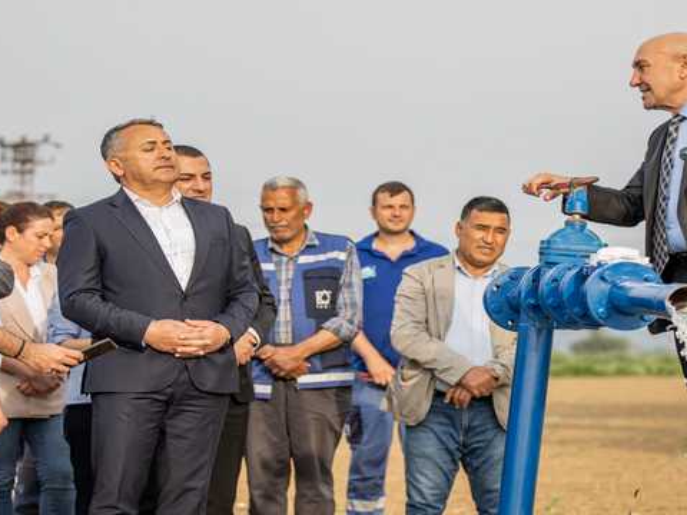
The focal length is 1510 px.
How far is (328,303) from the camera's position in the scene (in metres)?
8.32

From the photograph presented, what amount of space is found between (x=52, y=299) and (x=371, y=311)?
234 cm

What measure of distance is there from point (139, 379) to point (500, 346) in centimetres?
226

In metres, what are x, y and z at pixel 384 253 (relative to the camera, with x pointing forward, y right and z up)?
(10.07, 0.27, 0.02)

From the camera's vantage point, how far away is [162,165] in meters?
6.58

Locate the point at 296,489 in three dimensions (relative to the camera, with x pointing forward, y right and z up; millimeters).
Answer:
(8163, -252, -1260)

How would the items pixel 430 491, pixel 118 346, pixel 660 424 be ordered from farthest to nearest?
1. pixel 660 424
2. pixel 430 491
3. pixel 118 346

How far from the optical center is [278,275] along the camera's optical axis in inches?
328

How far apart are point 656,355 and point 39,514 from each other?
43278mm

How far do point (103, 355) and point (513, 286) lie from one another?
257 cm

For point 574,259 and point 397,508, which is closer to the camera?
point 574,259

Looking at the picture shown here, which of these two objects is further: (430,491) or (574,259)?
(430,491)

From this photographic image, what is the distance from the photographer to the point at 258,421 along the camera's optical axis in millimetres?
8089

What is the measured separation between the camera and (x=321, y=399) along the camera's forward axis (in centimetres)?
820

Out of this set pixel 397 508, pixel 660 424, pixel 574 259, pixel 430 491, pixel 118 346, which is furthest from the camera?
pixel 660 424

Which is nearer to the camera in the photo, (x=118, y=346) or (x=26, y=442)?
(x=118, y=346)

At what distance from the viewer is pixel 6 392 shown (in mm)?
7973

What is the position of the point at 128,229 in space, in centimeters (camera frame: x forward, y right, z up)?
(642, -91, 12)

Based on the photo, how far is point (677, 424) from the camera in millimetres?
21171

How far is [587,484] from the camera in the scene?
1287 centimetres

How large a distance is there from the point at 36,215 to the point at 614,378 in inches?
1420

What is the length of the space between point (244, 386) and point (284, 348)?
0.92 m

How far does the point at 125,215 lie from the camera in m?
6.47
